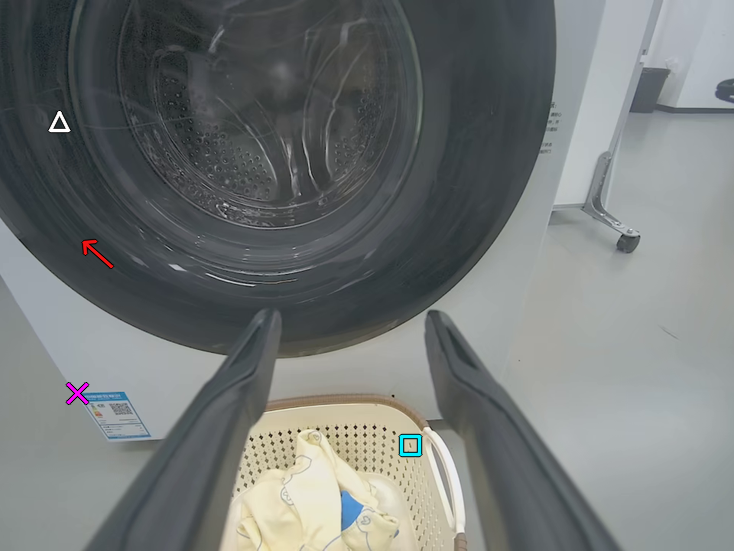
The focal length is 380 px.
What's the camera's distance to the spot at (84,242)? 33.0 cm
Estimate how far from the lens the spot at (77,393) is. 46.8 cm
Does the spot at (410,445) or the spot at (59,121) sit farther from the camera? The spot at (410,445)
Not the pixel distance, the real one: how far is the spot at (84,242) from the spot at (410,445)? 40.6 cm
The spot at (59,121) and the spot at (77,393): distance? 35.5 cm
